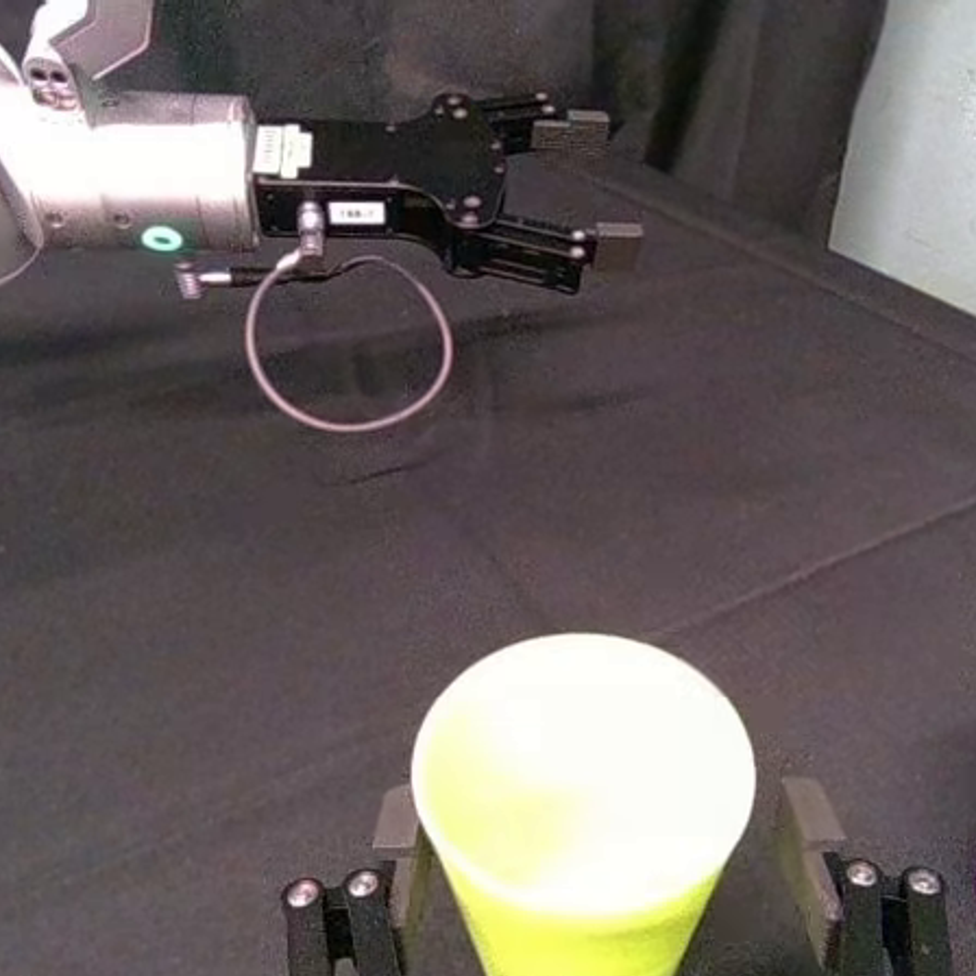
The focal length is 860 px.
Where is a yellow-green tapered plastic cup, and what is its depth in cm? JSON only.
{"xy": [580, 774], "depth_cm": 19.2}
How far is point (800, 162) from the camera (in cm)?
76.2
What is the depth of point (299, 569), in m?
0.332
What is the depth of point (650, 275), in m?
0.563
